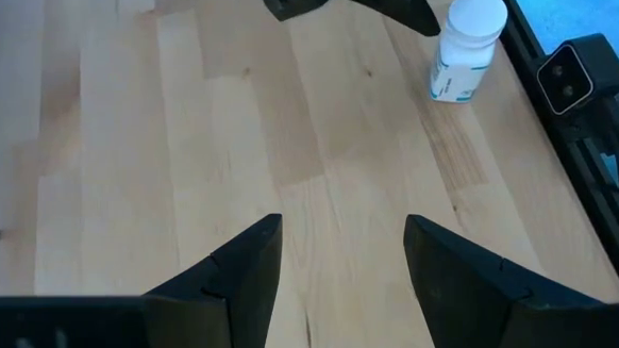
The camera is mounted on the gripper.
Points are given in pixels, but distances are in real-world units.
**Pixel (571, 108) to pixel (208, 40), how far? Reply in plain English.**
Measured in 3D, the distance from pixel (571, 108) to pixel (208, 40) is 337 mm.

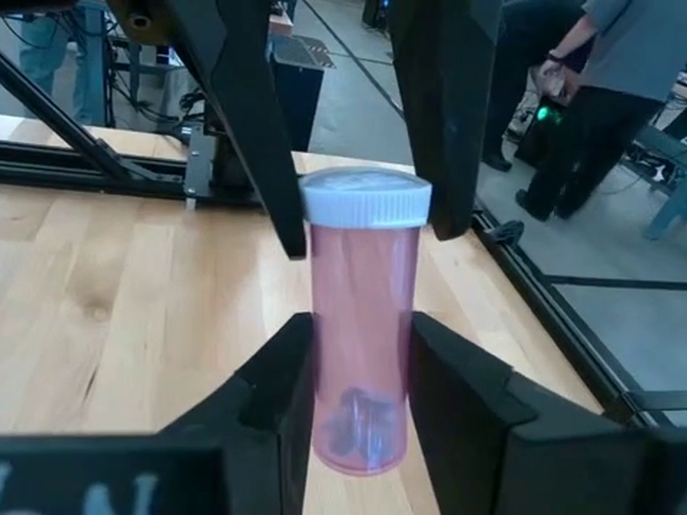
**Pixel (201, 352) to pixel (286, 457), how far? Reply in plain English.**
Measured in 3D, the distance from pixel (201, 352) to pixel (286, 457) is 373 mm.

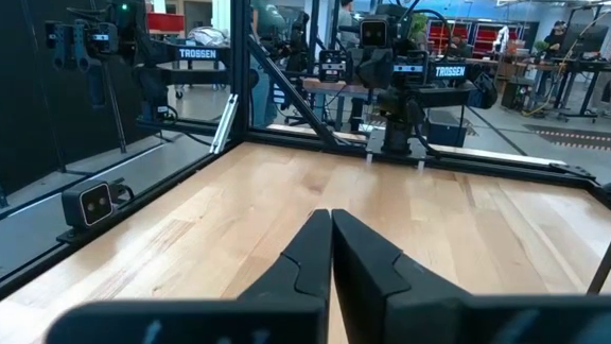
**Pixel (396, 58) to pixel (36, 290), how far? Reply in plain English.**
Measured in 3D, the distance from pixel (396, 58) to pixel (36, 290) is 566 mm.

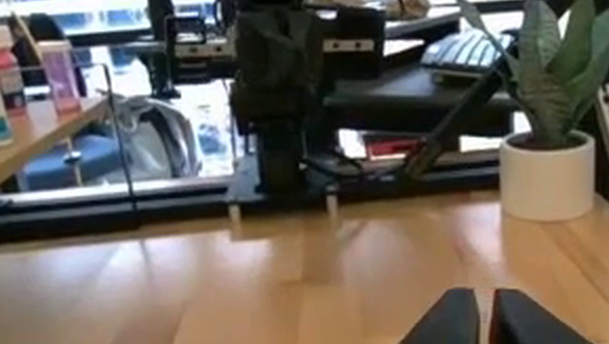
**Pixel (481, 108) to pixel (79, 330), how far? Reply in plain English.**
Measured in 3D, the distance from pixel (481, 108) to pixel (79, 330) is 459 mm.

